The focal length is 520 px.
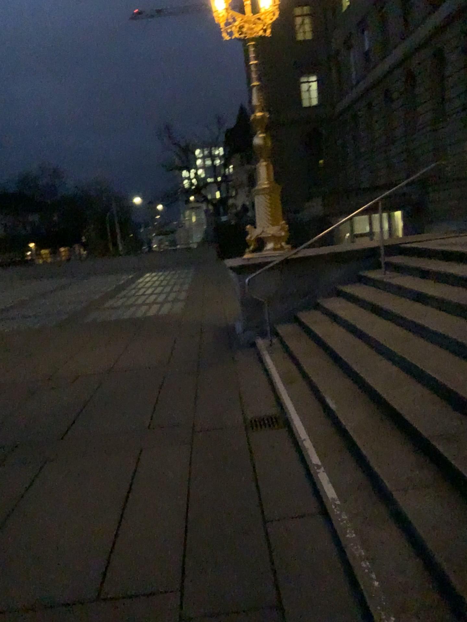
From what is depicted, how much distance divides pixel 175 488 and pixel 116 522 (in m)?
0.44

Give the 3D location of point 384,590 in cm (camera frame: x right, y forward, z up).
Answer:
(60, 207, -114)

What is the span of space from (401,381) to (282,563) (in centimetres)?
162

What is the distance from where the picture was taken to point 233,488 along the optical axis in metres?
3.21

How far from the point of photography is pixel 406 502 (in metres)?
2.44

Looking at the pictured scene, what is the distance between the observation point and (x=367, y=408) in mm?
3535

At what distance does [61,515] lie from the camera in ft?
10.1

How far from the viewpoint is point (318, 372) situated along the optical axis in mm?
4676

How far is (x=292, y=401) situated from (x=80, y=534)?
6.73 ft

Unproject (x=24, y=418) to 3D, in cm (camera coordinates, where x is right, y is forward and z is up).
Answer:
(-189, 472, -103)

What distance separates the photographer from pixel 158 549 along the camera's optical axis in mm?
2672

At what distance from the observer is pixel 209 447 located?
383 centimetres

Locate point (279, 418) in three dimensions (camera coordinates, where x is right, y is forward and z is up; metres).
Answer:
(0.39, 4.27, -0.94)

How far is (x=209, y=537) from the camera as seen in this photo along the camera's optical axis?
2.74m

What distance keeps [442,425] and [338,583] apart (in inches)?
42.3

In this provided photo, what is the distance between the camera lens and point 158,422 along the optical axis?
4.37m
